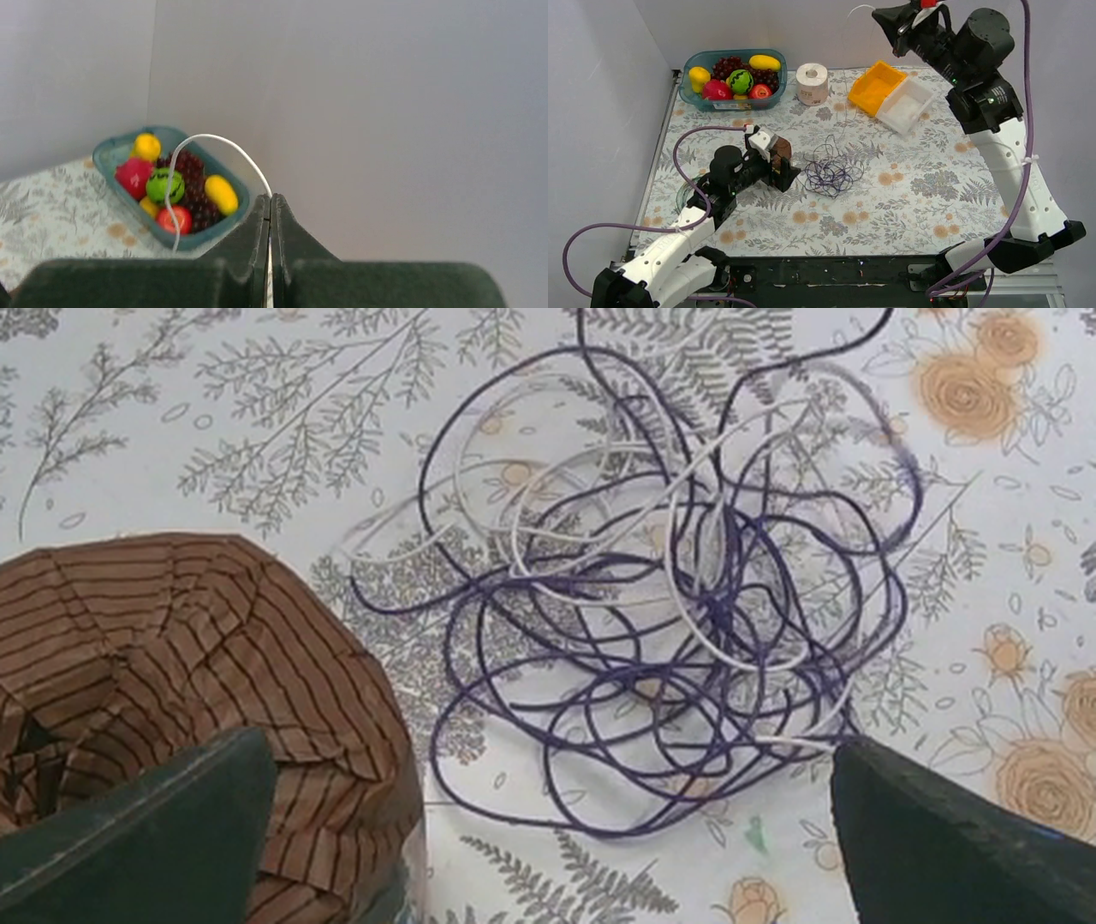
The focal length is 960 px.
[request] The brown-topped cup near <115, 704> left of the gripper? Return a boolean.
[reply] true
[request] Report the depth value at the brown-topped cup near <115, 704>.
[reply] 18.9 cm
